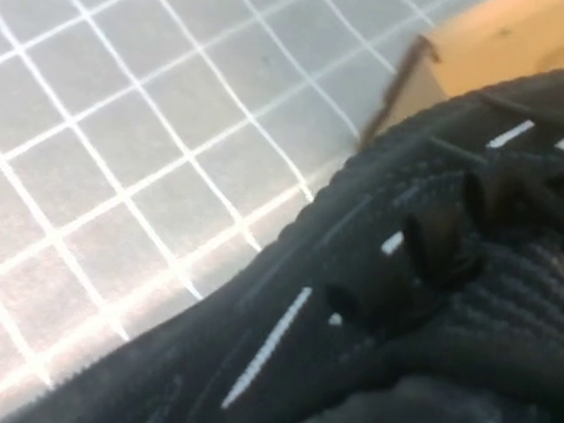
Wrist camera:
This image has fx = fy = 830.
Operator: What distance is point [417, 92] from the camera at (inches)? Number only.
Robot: 13
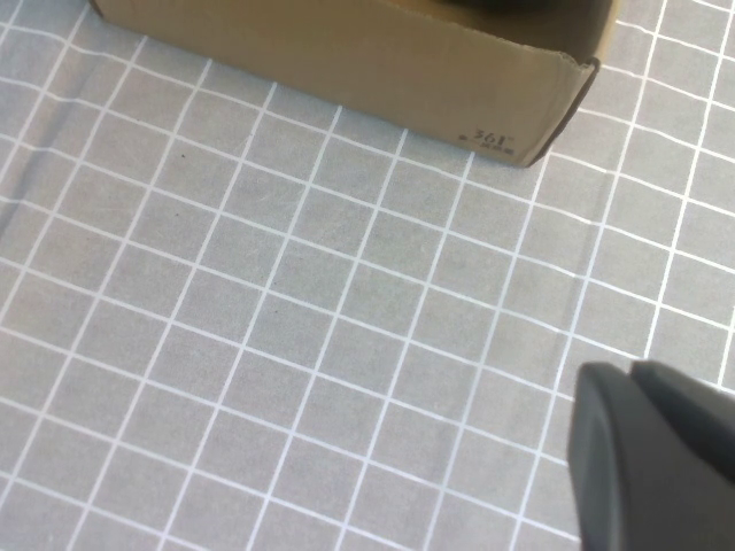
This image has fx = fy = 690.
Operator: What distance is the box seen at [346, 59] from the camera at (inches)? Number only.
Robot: 16
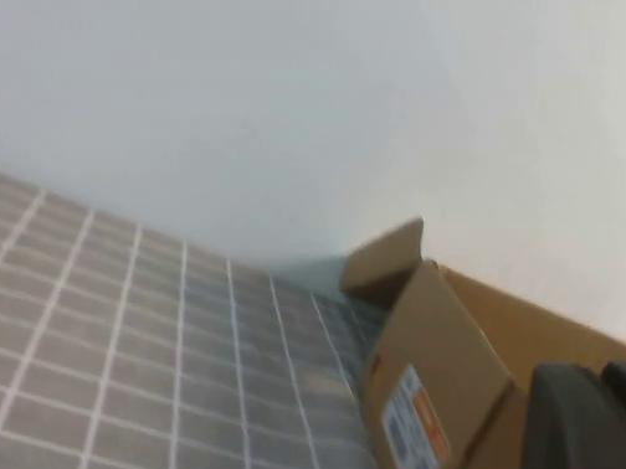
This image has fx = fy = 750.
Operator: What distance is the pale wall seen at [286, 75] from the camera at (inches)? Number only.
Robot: 28
